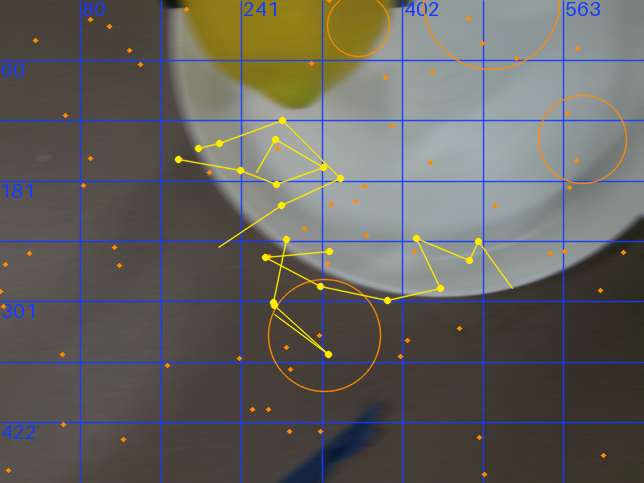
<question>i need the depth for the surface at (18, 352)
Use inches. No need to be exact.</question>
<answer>9</answer>
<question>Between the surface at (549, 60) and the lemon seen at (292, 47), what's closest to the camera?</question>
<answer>lemon seen at (292, 47)</answer>
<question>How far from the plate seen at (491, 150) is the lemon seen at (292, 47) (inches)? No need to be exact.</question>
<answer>3</answer>
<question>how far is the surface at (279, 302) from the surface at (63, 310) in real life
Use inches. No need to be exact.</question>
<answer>4</answer>
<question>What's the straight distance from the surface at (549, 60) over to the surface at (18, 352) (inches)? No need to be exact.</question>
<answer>10</answer>
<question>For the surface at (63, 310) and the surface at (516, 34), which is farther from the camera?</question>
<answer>surface at (63, 310)</answer>
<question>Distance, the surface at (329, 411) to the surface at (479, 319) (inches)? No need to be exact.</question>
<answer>3</answer>
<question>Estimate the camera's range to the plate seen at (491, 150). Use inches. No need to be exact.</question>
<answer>7</answer>
